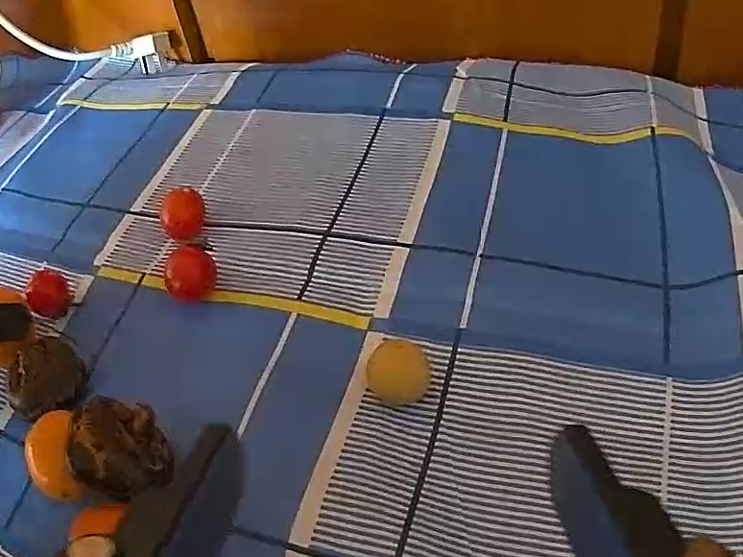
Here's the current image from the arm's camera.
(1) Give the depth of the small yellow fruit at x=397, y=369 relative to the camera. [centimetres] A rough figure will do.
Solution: 24
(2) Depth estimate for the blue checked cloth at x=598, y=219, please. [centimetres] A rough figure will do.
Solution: 30
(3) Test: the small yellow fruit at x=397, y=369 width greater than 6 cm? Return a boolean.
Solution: false
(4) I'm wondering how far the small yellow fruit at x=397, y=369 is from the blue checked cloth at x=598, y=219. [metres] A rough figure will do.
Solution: 0.14
